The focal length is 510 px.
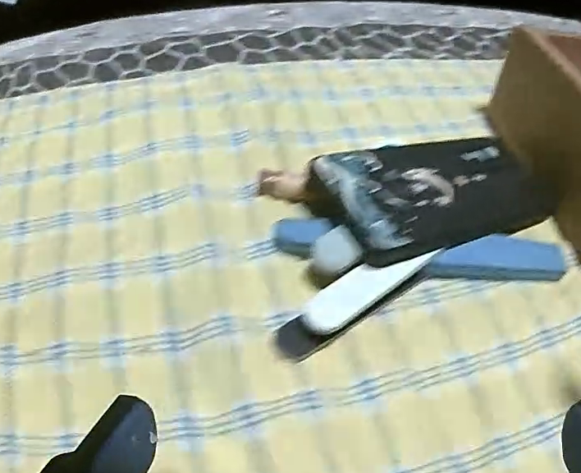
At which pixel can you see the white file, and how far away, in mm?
(362, 295), 239 mm

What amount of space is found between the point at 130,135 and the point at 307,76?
0.491ft

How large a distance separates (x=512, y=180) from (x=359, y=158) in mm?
107

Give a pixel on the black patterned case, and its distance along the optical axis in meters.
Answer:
[427, 197], 0.275 meters

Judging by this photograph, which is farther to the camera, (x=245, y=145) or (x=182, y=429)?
(x=245, y=145)

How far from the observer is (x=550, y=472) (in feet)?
0.658

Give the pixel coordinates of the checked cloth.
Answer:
(116, 237)

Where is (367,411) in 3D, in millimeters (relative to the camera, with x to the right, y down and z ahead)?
(34, 80, 219)

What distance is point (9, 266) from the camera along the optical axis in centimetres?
25.8

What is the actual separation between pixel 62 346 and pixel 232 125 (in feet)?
0.610

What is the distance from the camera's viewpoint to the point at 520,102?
329 mm

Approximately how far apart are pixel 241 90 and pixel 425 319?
0.719 feet

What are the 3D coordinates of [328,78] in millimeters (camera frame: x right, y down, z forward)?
(29, -128, 396)

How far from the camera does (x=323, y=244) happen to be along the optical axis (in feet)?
0.822

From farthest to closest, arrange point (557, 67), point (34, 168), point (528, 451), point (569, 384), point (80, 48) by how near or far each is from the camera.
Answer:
point (80, 48) > point (34, 168) > point (557, 67) > point (569, 384) > point (528, 451)

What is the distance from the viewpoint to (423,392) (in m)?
0.227

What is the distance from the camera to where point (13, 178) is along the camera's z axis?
0.303 metres

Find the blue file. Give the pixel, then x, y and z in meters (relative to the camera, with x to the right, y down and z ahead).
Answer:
[494, 259], at (0.114, 0.013, 0.269)

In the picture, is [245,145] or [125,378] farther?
[245,145]

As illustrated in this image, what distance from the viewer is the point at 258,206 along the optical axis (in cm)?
29.7

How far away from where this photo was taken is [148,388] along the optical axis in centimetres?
22.1
